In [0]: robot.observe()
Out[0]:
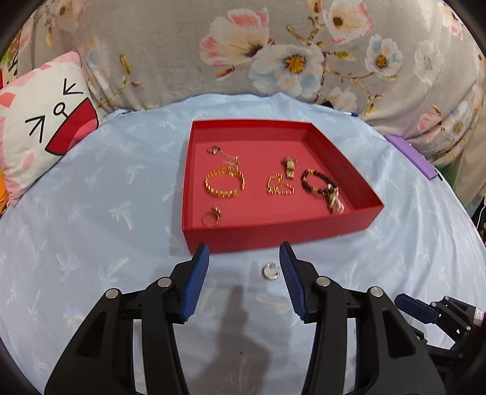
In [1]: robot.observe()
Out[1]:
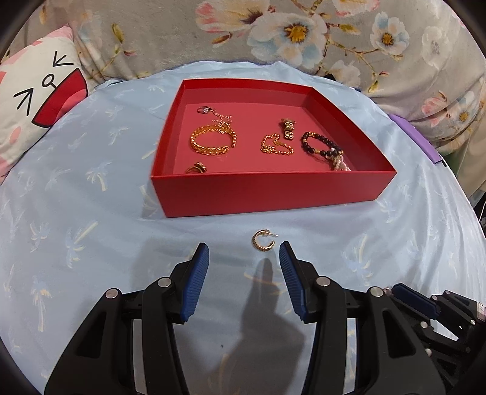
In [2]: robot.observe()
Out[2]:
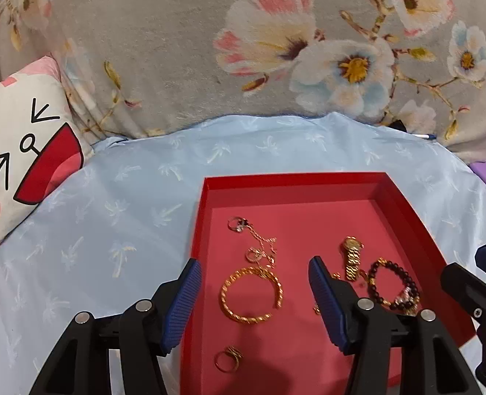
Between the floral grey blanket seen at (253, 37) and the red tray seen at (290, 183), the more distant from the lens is the floral grey blanket.
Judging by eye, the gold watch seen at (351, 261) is 21 cm from the camera.
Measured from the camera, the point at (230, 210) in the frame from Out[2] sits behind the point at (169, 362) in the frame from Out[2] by 14 cm.
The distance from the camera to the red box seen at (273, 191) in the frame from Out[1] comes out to 14 cm.
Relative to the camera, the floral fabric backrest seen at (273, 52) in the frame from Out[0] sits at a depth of 39 cm.
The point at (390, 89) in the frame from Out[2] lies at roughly 36 cm from the camera.
